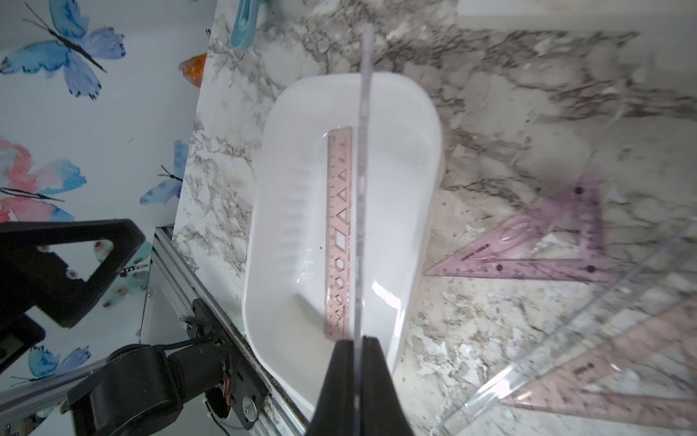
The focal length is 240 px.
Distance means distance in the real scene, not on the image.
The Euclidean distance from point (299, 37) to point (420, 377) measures 0.36m.
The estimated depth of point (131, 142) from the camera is 0.43m.
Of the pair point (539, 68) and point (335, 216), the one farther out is point (335, 216).
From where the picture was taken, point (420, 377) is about 0.21m away.
